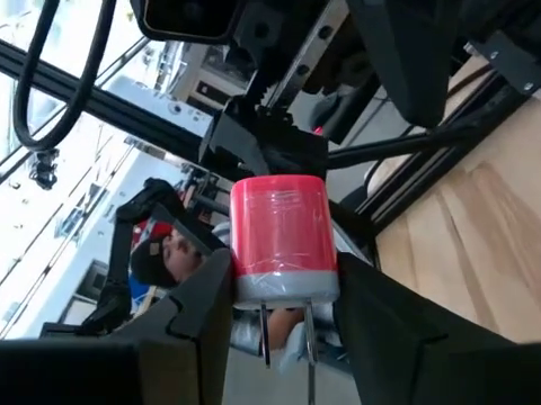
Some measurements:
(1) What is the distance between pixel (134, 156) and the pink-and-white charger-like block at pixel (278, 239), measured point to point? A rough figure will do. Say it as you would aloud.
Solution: Four thousand eight hundred eighty-three millimetres.
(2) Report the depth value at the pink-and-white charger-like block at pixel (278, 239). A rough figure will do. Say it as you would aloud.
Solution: Ninety-seven millimetres.
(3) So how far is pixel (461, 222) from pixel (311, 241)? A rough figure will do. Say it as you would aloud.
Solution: Four hundred fifty millimetres.
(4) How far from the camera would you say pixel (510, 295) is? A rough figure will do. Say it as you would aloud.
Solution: Three hundred eighty-one millimetres.
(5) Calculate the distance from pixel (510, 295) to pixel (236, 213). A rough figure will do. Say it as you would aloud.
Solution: Three hundred eighty-seven millimetres.
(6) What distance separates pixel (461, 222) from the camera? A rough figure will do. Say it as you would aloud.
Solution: Four hundred eighty-one millimetres.
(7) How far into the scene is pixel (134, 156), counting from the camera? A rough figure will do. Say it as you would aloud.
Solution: Four thousand six hundred fourteen millimetres.
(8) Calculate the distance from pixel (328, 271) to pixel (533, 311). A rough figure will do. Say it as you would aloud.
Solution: Three hundred fifty-eight millimetres.
